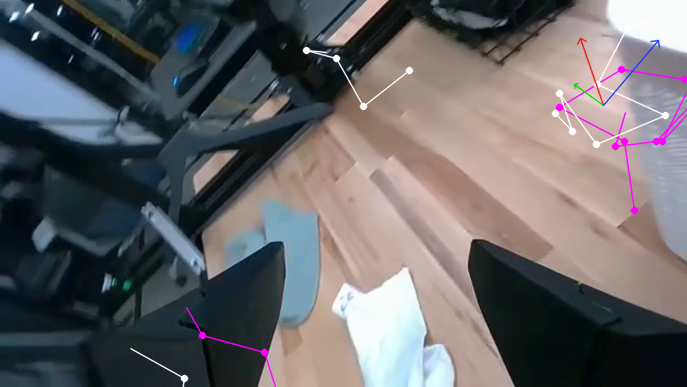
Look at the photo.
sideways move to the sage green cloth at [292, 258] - Left: 92 millimetres.
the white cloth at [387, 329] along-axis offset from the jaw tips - 187 millimetres.
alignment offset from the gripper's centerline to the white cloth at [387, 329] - Right: 26 millimetres / down: 197 millimetres.
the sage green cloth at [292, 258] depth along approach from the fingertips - 326 millimetres.
